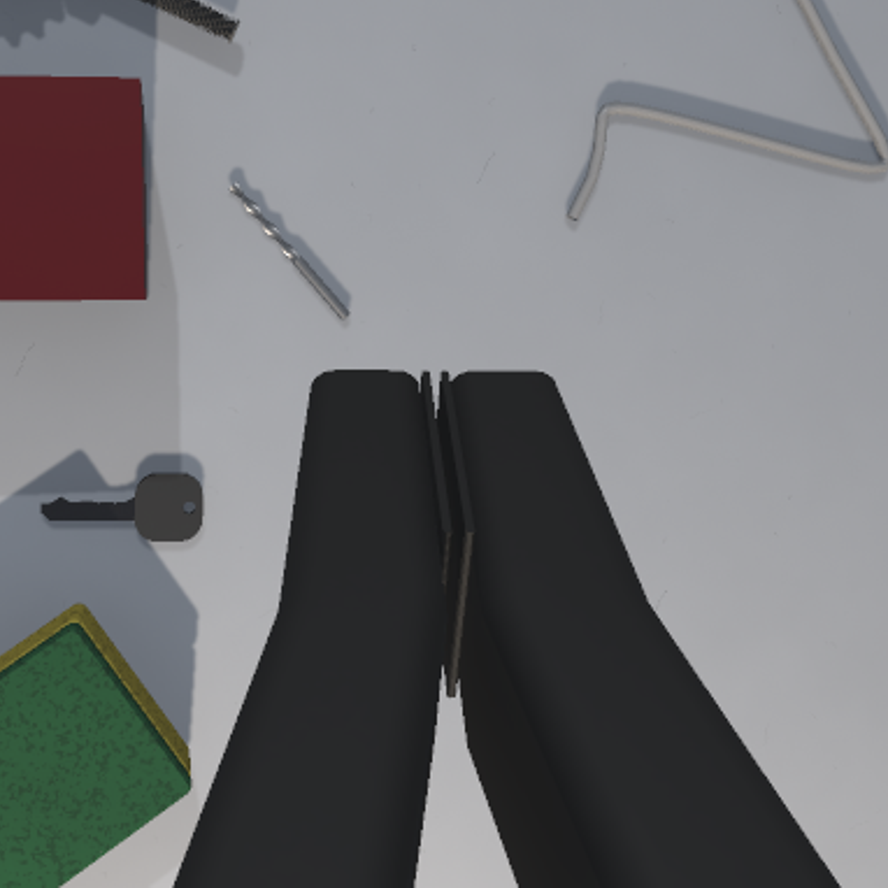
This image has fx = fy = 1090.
Query: How far would my fingertips travel in a straight line to get to the key at (147, 507), in cm? Tell me briefly.
Result: approx 25.0 cm
Query: Test item: indicate whether the drill bit is located left or right of the gripper. Tell me briefly.
Result: Going by the photo, left.
Query: What distance is the cube at (29, 189) from the robot's fingertips, in cm? Tell me briefly.
Result: About 20.2 cm.
Query: Looking at this frame, should the TCP go left to align with the sponge at (5, 772)?
Result: Yes
Query: Is the surface at (135, 610) rightward of where the gripper currently is?
Result: No
